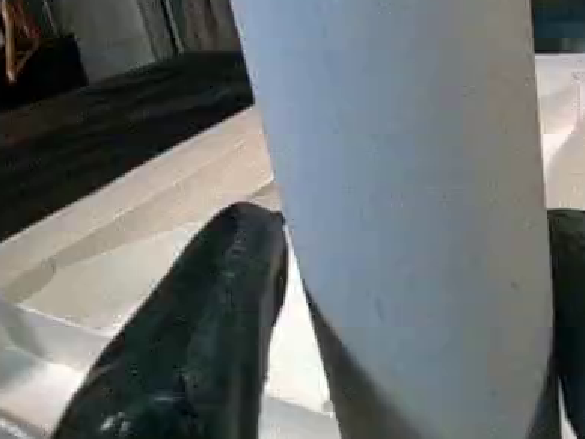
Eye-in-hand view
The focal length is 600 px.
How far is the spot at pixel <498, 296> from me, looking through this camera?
Around 2.5 in

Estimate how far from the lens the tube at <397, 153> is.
Around 2.2 in

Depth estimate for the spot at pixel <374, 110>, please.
Around 2.2 in

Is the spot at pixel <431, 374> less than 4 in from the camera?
Yes

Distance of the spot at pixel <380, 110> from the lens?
Around 2.2 in

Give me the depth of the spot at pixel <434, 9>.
Around 2.1 in

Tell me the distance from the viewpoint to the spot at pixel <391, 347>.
Around 2.6 in

